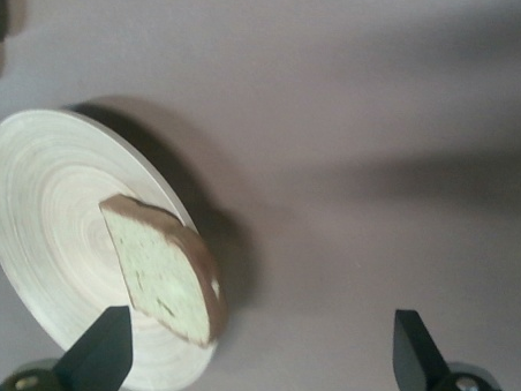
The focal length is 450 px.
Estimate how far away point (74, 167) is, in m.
0.42
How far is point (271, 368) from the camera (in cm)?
42.3
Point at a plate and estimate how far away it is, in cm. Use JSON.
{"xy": [52, 162], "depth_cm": 42.5}
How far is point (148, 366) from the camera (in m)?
0.46
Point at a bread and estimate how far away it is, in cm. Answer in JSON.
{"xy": [170, 268], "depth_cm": 34.6}
